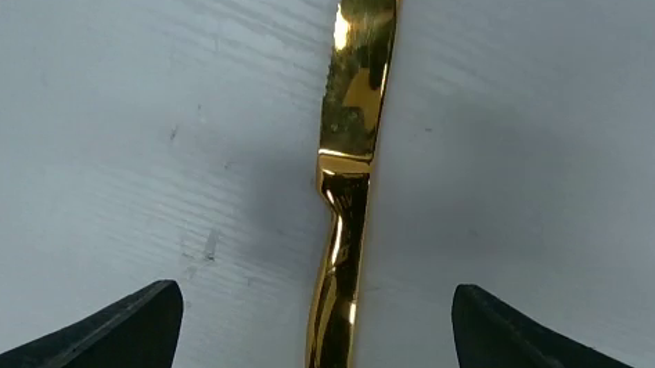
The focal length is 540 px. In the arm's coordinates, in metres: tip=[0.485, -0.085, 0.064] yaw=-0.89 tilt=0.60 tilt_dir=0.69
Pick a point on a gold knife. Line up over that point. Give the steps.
Gold knife: pixel (345, 209)
Going straight down, the gripper lands at: (321, 247)
Offset right in the image ~ 0.008 m
Offset up in the image ~ 0.014 m
Image right, in the arm's axes = (cos(yaw), sin(yaw)) = (cos(-0.89), sin(-0.89)) = (0.629, -0.777)
Image up, in the arm's axes = (-sin(yaw), cos(yaw)) = (0.777, 0.629)
Move = offset right * image right + offset up * image up = 0.008 * (0.629, -0.777) + 0.014 * (0.777, 0.629) = (0.016, 0.003) m
Goal = tip + move = (0.485, -0.085) + (0.016, 0.003) = (0.501, -0.082) m
Length of the move = sqrt(0.016**2 + 0.003**2) = 0.016 m
Lined up before the move (within 0.02 m)? 0.016 < 0.02, so yes
